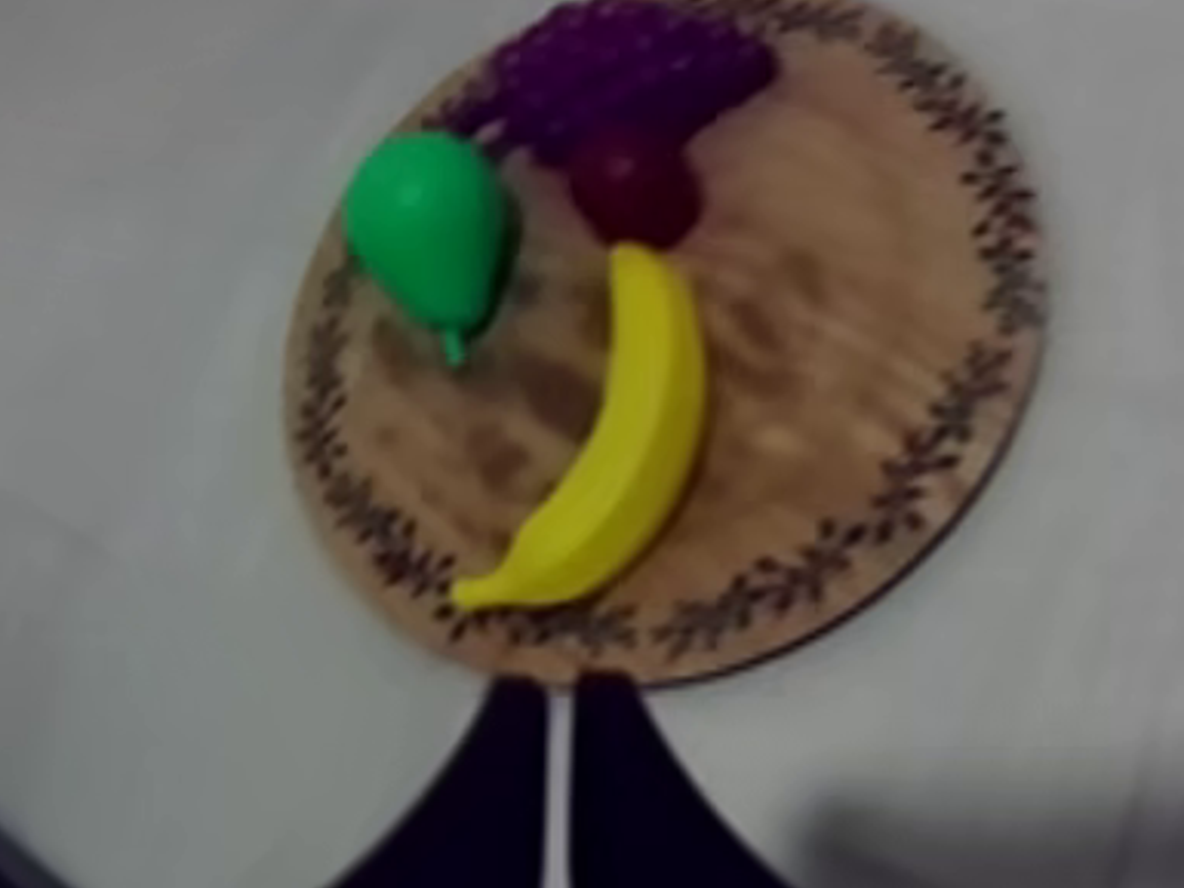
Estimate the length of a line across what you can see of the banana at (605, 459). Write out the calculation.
Physical span ≈ 12.3 cm
Endpoints: (535, 607), (690, 282)
Span in the image = √((690 − 535)² + (607 − 282)²) = 360 px
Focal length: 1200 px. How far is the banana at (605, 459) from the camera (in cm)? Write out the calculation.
Distance = focal length × physical span ÷ span in the image = 1200 × 12.3 ÷ 360 = 41.0 cm
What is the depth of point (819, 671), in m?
0.370
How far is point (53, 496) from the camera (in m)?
0.534
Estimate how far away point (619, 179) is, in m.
0.421
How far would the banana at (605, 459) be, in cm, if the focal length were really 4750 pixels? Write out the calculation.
Distance = focal length × physical span ÷ span in the image = 4750 × 12.3 ÷ 360 = 162.3 cm
